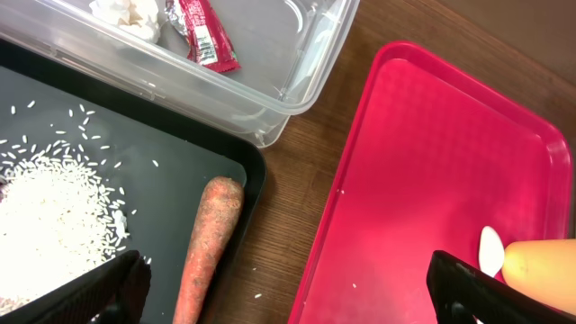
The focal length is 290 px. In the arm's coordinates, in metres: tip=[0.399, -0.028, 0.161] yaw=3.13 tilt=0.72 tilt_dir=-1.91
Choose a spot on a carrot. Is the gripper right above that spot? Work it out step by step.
Carrot: pixel (209, 243)
Going straight down, the gripper lands at: (234, 242)
Error right in the image ≈ -0.020 m
Error up in the image ≈ 0.000 m
Image right, in the arm's axes = (cos(yaw), sin(yaw)) = (cos(3.13), sin(3.13)) = (-1.000, 0.012)
Image up, in the arm's axes = (-sin(yaw), cos(yaw)) = (-0.012, -1.000)
Move = error right × image right + error up × image up = -0.020 × (-1.000, 0.012) + 0.000 × (-0.012, -1.000) = (0.020, 0.000) m
Target = tip + move = (0.399, -0.028) + (0.020, 0.000) = (0.419, -0.028) m
Distance to move = √(0.020² + 0.000²) = 0.02000 m
Lined up (within 0.02 m)? 0.02000 ≥ 0.02, so no
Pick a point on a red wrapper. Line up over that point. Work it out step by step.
Red wrapper: pixel (202, 36)
Going straight down, the gripper lands at: (234, 242)
Error right in the image ≈ -0.037 m
Error up in the image ≈ 0.184 m
Image right, in the arm's axes = (cos(yaw), sin(yaw)) = (cos(3.13), sin(3.13)) = (-1.000, 0.012)
Image up, in the arm's axes = (-sin(yaw), cos(yaw)) = (-0.012, -1.000)
Move = error right × image right + error up × image up = -0.037 × (-1.000, 0.012) + 0.184 × (-0.012, -1.000) = (0.035, -0.184) m
Target = tip + move = (0.399, -0.028) + (0.035, -0.184) = (0.434, -0.212) m
Distance to move = √(0.035² + (-0.184)²) = 0.187 m
Lined up before the move (within 0.02 m)? 0.187 ≥ 0.02, so no
